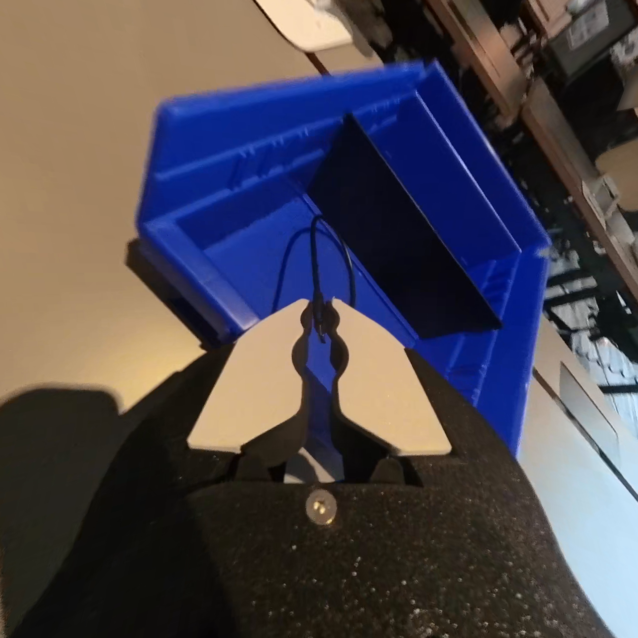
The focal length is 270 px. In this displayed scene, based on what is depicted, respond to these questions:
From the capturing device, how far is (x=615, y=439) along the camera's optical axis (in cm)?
58.6

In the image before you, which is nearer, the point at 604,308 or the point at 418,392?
the point at 418,392

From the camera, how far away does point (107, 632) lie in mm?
36

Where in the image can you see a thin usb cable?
(316,262)

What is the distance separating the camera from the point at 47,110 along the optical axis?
16.1 centimetres

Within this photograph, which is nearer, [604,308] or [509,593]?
[509,593]

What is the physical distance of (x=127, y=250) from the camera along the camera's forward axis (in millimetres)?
163

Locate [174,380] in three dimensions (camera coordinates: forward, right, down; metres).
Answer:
(0.157, -0.085, 0.036)

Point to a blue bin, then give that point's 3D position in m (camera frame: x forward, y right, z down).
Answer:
[345,103], at (0.174, 0.017, -0.140)

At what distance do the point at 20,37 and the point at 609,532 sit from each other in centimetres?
89.1

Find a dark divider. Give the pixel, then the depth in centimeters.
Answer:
(397,228), 21.4 centimeters

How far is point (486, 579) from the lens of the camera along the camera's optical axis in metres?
0.041

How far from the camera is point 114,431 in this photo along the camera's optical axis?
13.7 centimetres

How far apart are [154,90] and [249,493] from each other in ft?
0.913

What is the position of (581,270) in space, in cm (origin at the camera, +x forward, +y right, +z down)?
(172.1, 168.7, -30.9)

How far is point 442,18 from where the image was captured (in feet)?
3.516

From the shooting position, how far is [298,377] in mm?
80

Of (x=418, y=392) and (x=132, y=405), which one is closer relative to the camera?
(x=418, y=392)

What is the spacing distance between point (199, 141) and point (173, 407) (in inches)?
4.06

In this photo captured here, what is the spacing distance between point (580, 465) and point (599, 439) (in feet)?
0.484
